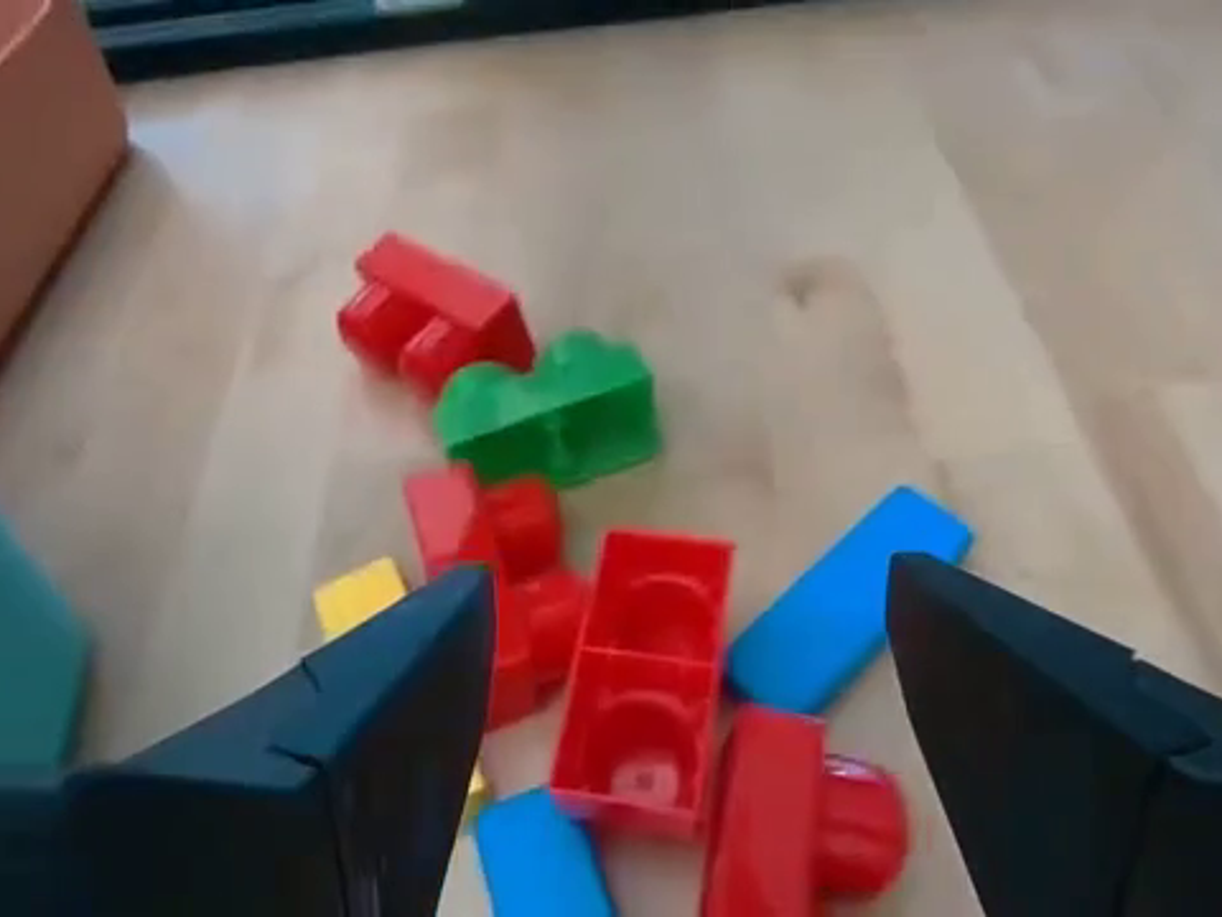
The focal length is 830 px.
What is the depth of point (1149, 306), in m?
0.275
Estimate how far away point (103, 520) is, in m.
0.264
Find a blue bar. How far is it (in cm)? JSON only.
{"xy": [846, 599], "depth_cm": 20.7}
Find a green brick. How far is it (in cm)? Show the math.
Location: (546, 406)
Edges: (444, 453), (653, 381)
Apparent size = sqrt((653 - 444)^2 + (453 - 381)^2) = 221 px
Actual size ≈ 6.3 cm
Distance = focal length * actual size / apparent size = 830 * 6.3 / 221 = 23.7 cm
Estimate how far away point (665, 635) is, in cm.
19.7
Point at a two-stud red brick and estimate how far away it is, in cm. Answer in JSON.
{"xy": [642, 676], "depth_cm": 17.9}
